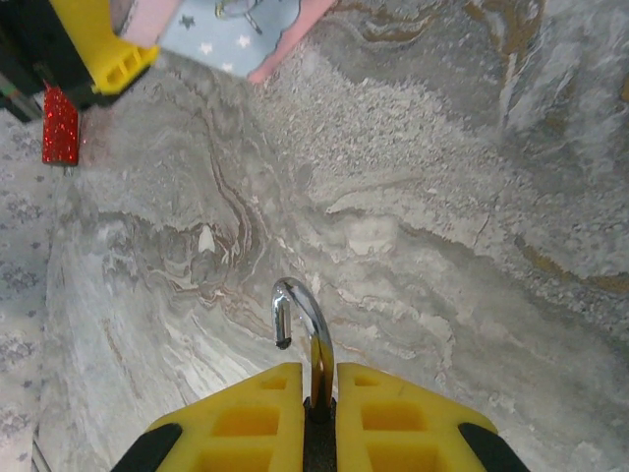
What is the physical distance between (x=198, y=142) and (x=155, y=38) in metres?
0.09

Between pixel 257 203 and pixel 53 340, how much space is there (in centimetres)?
53.1

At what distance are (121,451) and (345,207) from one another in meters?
0.33

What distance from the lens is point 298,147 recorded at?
0.620 ft

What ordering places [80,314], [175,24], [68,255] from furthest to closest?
[68,255], [80,314], [175,24]

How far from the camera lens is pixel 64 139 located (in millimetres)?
492

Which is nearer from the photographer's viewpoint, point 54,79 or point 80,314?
point 54,79

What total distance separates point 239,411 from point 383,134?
11.6 cm

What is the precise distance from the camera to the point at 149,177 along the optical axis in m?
0.33

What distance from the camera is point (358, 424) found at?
0.211 feet

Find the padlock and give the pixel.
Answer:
(301, 325)

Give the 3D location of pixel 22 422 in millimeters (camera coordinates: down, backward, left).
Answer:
(304, -622, 480)

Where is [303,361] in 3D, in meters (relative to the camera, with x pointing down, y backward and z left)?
(0.058, -0.179, 0.006)

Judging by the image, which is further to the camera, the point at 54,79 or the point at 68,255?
the point at 68,255

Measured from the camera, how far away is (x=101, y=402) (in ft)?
1.27

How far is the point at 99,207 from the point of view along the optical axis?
0.43 meters

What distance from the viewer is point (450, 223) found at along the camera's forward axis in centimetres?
13.0

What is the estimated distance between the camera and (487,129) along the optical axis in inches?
4.81
